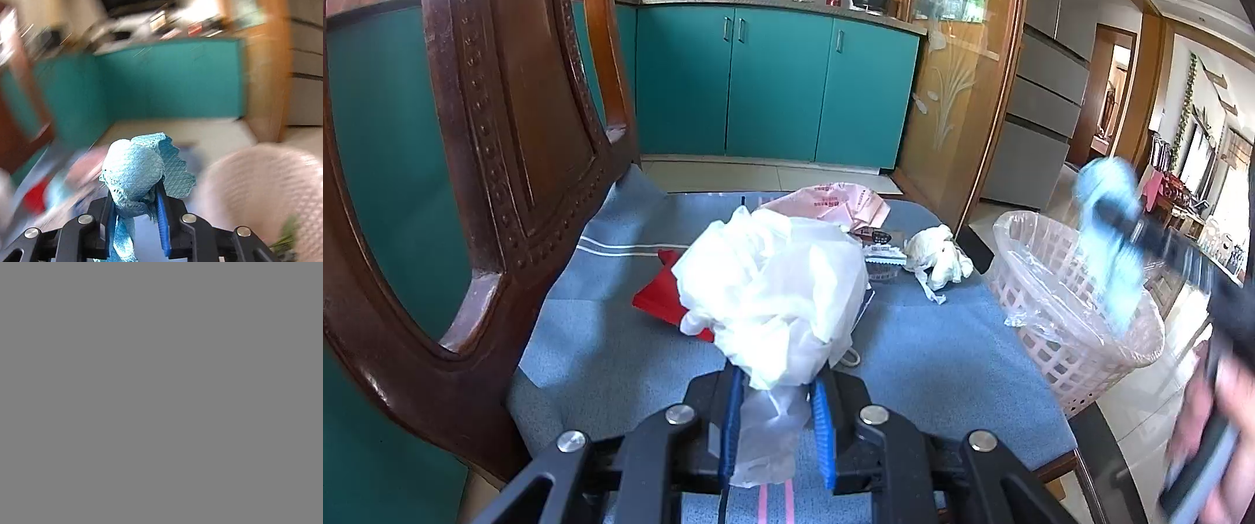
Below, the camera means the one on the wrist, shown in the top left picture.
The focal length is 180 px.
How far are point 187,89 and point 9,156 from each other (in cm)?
144.0

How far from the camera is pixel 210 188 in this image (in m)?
0.237

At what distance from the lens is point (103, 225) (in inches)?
2.76

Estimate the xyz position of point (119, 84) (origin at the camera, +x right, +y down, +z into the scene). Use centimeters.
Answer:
(-38.0, -43.2, 159.0)

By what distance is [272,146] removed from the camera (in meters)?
0.320

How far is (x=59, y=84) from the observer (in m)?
0.944

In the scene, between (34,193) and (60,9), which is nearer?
(34,193)

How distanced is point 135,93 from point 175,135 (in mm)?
527

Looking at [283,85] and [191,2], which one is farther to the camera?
[191,2]

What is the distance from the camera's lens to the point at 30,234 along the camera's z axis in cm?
5.2

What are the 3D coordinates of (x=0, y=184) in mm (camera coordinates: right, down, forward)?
(-211, 69, 160)

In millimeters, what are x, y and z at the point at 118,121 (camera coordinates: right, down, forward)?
(-422, -95, 1754)

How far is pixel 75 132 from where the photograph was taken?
1120mm

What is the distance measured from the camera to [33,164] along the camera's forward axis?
43.4 cm

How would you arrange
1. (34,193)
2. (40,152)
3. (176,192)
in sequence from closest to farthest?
(176,192)
(34,193)
(40,152)

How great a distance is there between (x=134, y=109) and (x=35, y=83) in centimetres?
128.2

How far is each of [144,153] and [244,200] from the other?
1.086 feet

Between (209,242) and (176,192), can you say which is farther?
(176,192)

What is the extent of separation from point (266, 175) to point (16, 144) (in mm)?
570

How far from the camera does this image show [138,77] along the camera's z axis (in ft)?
5.086

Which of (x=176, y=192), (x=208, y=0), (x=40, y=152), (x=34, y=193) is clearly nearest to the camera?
(x=176, y=192)

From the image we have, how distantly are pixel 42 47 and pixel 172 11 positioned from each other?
1.211 meters

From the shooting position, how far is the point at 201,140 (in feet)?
4.470
